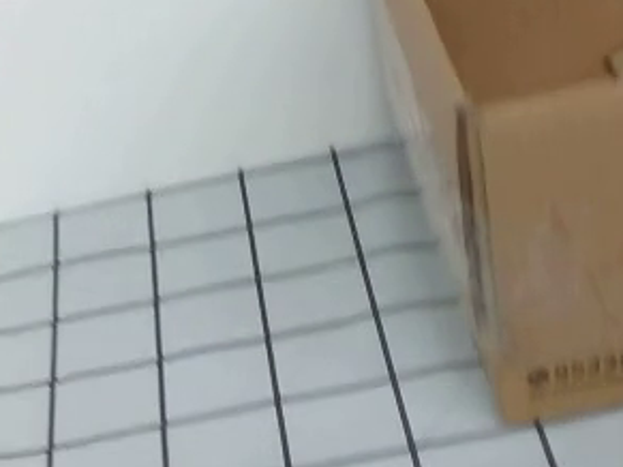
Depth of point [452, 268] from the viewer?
I'd estimate 0.517 m.

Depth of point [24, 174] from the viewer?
I'd estimate 0.656 m.

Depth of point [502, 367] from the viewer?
I'd estimate 0.483 m.

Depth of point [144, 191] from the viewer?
I'd estimate 0.673 m.

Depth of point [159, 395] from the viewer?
I'd estimate 0.554 m.

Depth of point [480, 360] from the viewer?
I'd estimate 0.522 m.

